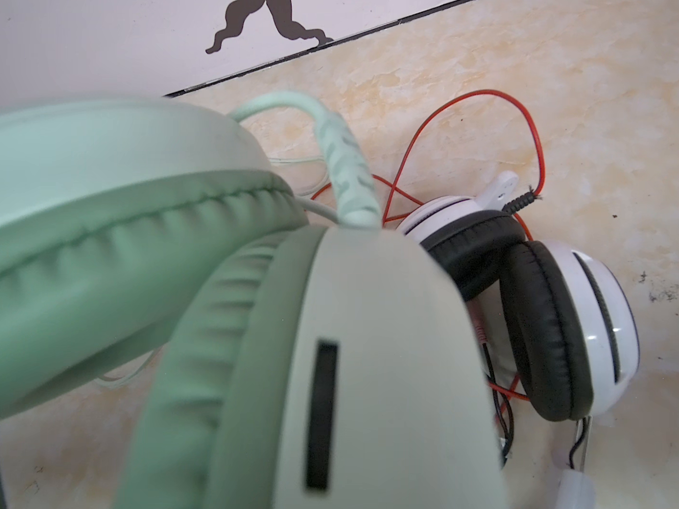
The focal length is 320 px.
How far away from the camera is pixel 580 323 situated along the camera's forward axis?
15.2 centimetres

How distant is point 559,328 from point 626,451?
12.2 cm

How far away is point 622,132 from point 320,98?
339mm

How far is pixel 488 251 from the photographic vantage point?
0.631 ft

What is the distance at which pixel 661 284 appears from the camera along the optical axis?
22.7 centimetres

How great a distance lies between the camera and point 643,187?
0.257m

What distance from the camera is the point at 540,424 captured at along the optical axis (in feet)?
0.722

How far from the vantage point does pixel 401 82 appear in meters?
0.393

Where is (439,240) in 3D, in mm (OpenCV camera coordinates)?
(62, -9, 193)

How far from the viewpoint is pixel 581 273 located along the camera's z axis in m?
0.161

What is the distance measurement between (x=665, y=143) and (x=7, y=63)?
33.52 inches

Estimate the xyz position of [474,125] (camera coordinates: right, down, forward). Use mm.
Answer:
(148, -132, 335)

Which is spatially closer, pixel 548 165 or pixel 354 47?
pixel 548 165

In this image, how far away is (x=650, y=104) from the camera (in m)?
0.283

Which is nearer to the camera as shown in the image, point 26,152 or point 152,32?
point 26,152

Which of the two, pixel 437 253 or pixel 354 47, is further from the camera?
pixel 354 47

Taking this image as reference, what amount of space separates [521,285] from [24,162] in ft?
0.646

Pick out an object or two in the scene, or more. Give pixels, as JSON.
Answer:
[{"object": "mint-green headset", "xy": [366, 365]}]
